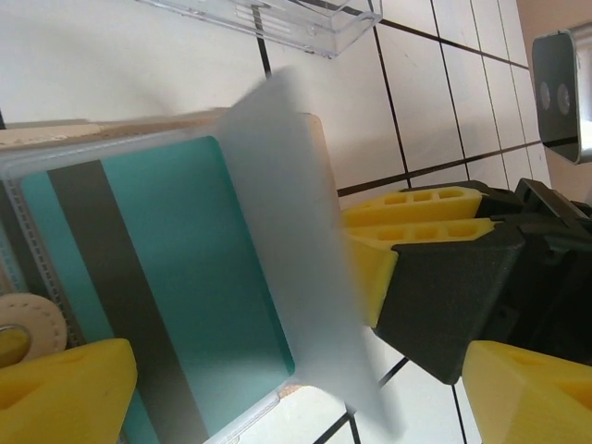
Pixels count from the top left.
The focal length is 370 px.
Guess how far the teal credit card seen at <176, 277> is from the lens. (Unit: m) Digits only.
0.109
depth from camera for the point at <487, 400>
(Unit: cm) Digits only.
8.4
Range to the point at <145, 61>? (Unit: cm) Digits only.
12.1
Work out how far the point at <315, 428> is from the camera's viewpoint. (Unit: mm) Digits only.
154
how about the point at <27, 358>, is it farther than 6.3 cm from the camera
yes
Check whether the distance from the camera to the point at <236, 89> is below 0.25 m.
yes
